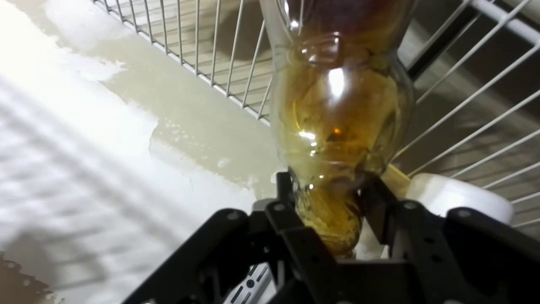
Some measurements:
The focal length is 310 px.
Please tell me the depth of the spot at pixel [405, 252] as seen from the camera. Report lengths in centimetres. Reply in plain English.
The spot at pixel [405, 252] lies at roughly 10.0 cm from the camera.

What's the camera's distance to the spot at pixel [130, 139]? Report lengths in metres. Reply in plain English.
The camera is separated from the spot at pixel [130, 139] by 0.378 m.

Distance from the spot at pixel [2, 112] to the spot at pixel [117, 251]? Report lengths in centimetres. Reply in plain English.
Taking depth into account, the spot at pixel [117, 251] and the spot at pixel [2, 112] are 21.5 cm apart.

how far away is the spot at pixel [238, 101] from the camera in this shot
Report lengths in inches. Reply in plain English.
The camera sees the spot at pixel [238, 101] at a depth of 16.4 in.

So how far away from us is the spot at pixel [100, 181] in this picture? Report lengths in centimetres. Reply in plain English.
Measured from the camera, the spot at pixel [100, 181] is 35.0 cm away.

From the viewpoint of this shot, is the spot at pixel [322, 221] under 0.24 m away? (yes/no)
Yes

